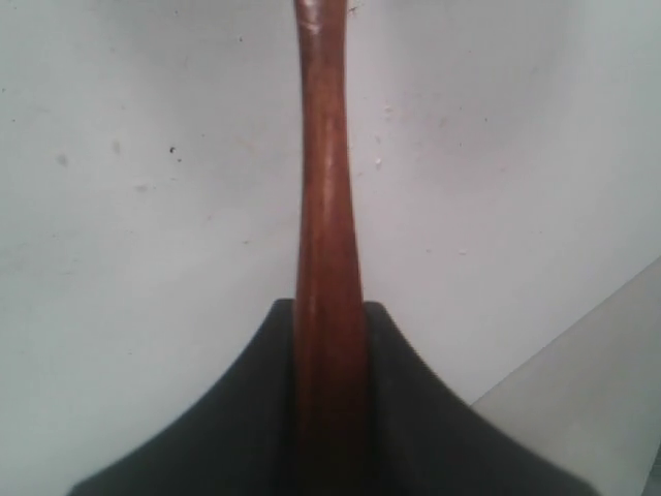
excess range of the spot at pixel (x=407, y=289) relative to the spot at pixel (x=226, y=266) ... 90 millimetres
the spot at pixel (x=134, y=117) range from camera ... 206 millimetres
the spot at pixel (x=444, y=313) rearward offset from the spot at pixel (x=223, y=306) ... 116 millimetres
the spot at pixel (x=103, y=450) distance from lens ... 274 millimetres
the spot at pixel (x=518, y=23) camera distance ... 303 millimetres
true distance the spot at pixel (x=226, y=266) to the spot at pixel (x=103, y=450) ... 120 millimetres
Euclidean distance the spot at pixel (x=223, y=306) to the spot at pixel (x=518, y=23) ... 236 millimetres
